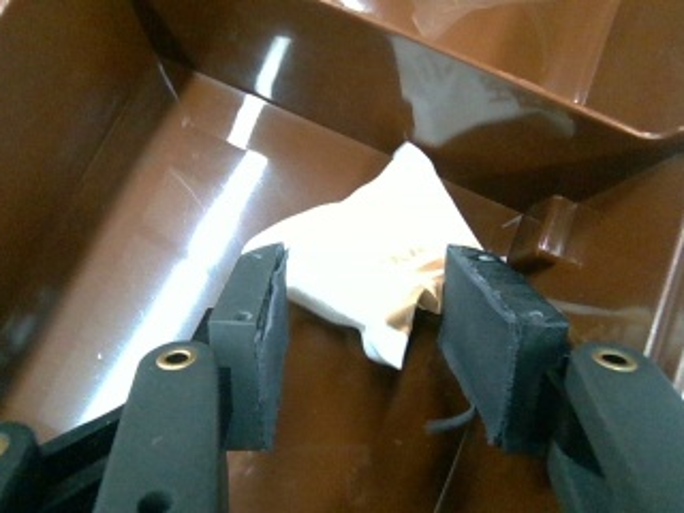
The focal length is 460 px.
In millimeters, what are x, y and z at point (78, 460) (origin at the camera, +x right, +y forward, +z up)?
(-34, 57, -26)

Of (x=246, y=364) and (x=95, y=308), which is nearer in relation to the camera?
(x=246, y=364)

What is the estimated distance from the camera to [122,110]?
126 mm

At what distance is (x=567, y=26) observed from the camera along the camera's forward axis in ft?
0.48

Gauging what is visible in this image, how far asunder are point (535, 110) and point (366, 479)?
0.10 metres

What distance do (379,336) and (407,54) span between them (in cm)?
5.7

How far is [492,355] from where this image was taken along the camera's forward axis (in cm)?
7.4

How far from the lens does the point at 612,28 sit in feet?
0.47

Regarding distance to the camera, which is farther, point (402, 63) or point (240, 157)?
point (240, 157)

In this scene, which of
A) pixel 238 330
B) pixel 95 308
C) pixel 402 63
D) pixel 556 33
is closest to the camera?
pixel 238 330

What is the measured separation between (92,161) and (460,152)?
98 mm

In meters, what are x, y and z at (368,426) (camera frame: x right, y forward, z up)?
(0.007, 0.120, -0.044)

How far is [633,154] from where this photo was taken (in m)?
0.09

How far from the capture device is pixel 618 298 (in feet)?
0.28

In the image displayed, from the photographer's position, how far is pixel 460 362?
0.09m

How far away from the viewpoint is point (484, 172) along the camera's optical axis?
4.67 inches

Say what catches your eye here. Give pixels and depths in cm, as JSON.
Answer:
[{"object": "tray", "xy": [33, 214], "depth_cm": 11.0}, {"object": "packet", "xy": [375, 266], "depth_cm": 10.2}]
